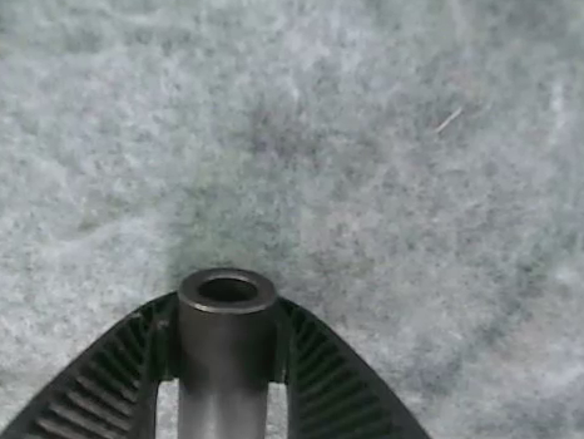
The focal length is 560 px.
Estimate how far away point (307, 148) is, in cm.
11.0
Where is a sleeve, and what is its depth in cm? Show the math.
Position in the image: (221, 394)
Endpoints: (178, 364), (276, 370)
Apparent size = sqrt((276 - 178)**2 + (370 - 364)**2) = 98 px
Real size ~ 1.9 cm
Depth = focal length * real size / apparent size = 560 * 1.9 / 98 = 10.9 cm
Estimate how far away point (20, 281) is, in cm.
12.3
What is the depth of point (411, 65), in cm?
10.4
